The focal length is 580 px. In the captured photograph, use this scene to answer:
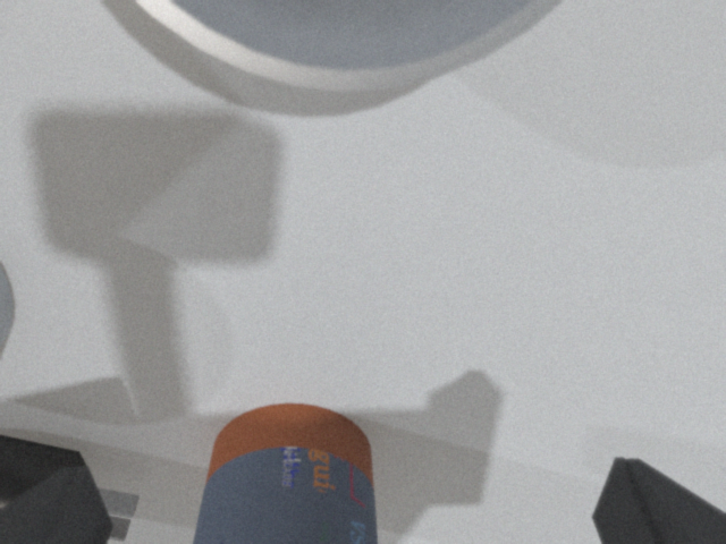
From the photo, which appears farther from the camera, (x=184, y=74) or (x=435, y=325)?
(x=435, y=325)

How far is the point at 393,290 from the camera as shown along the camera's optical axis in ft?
0.460

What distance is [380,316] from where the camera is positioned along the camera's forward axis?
0.475ft

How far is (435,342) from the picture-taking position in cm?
15.1

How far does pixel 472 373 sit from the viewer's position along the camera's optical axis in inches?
6.20

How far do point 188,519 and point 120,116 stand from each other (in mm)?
137

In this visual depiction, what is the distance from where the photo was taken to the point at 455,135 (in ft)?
0.388

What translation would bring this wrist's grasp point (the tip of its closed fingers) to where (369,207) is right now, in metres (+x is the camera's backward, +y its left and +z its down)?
(-0.024, -0.003, -0.053)

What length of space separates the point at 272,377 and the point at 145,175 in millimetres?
63

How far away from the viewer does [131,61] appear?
0.352 ft

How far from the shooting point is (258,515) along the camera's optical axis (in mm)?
133

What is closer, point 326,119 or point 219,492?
point 326,119

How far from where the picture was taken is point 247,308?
0.142 m

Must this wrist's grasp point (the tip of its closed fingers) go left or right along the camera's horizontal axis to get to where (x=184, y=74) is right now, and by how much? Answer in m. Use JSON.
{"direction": "left", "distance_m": 0.032}

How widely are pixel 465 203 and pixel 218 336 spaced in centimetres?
6.9

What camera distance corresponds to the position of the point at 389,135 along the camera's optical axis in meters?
0.118

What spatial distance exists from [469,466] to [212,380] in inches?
3.31

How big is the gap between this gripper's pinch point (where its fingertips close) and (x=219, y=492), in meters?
0.056

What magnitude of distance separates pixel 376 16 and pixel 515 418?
0.122 meters

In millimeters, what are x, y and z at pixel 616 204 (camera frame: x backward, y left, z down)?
(-129, -57, -15)

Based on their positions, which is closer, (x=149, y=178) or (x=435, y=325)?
(x=149, y=178)

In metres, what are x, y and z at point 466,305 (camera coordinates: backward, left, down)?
(-0.144, -0.026, 0.008)

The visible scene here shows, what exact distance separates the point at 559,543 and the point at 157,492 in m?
0.141

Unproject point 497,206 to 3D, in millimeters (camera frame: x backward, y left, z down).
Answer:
(-128, -30, -14)
